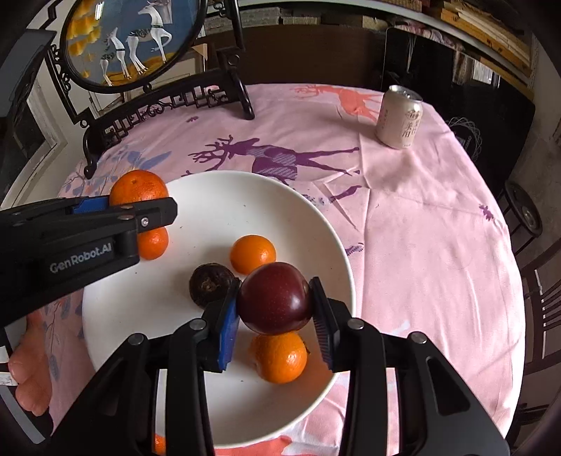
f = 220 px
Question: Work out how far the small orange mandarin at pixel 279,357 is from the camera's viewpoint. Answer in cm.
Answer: 11.5

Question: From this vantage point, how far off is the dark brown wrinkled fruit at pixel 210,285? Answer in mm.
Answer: 158

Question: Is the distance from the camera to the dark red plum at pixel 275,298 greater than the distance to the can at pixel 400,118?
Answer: no

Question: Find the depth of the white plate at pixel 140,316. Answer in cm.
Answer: 16.6

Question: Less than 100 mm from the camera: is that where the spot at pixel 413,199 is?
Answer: no

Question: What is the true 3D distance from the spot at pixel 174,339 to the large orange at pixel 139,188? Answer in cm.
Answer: 9.9

